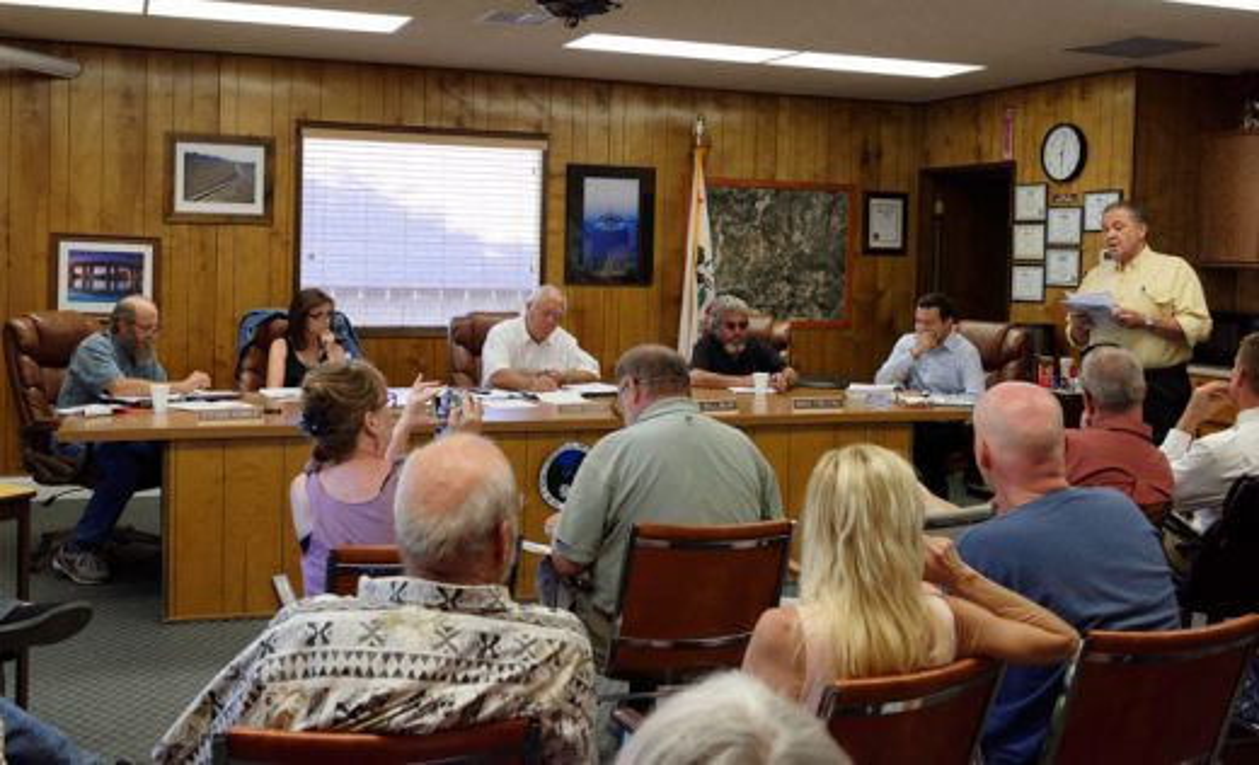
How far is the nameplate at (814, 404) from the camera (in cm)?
608.8
